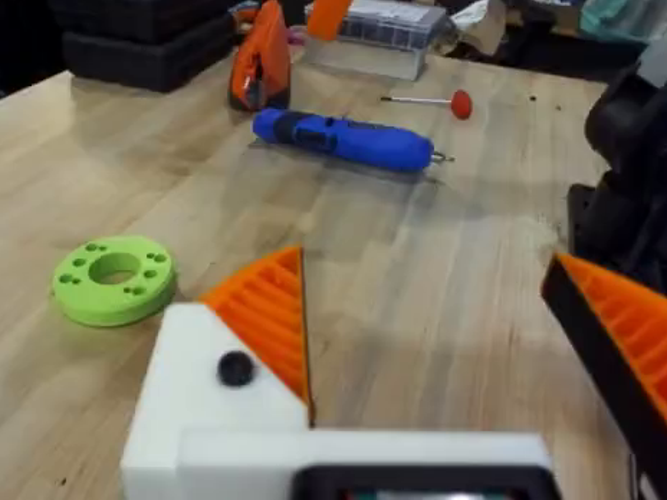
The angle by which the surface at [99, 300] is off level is 6 degrees.
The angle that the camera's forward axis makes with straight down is 52 degrees.
